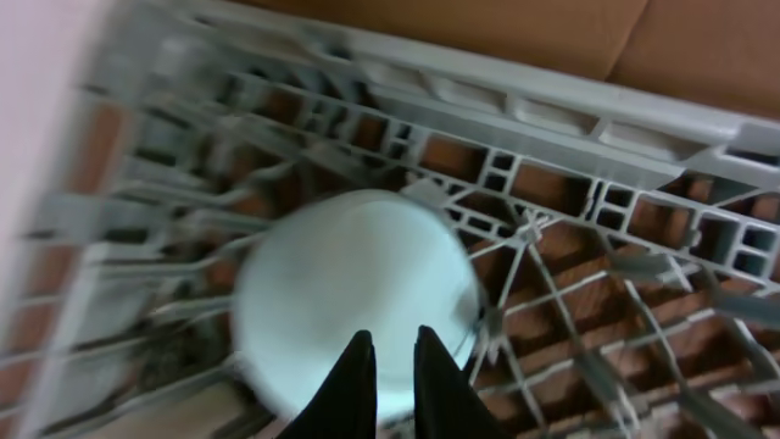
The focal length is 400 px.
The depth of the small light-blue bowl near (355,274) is 182 mm.
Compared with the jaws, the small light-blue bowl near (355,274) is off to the left.
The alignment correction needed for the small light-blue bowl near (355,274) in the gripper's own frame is 15 mm left and 29 mm down.
